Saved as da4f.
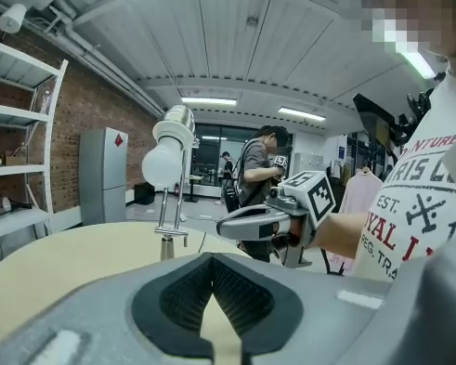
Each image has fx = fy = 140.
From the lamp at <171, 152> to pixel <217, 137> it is 450cm.
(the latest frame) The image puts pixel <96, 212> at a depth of 138cm.
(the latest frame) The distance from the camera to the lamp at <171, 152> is 15cm.
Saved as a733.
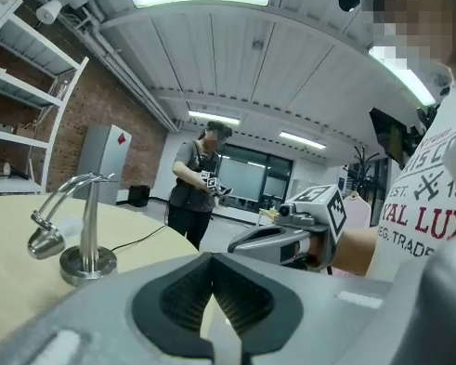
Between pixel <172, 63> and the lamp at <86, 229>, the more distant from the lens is pixel <172, 63>.
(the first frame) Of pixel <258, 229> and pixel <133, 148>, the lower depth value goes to pixel <258, 229>.
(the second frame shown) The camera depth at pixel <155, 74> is 210cm.
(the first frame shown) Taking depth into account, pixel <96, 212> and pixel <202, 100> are 280cm apart.
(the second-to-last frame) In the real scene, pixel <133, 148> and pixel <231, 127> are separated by 299cm, point to point.
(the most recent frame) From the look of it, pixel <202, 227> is 119cm from the camera.
